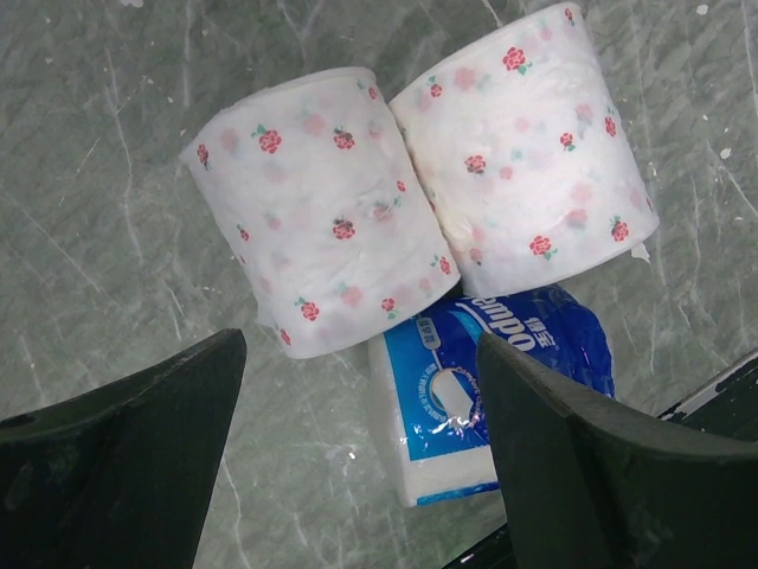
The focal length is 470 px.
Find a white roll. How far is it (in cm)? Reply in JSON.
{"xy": [516, 141], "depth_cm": 20.6}
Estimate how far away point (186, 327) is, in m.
0.308
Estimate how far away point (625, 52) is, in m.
0.302
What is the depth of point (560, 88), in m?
0.202
